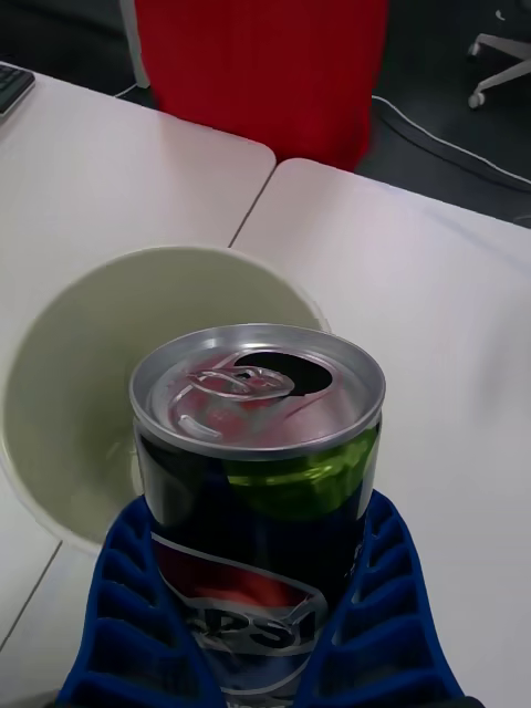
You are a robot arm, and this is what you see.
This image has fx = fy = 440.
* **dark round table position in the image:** Not in this picture
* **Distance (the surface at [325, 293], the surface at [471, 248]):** 231mm
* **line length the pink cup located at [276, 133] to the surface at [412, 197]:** No pink cup in view
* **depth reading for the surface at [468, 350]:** 538mm
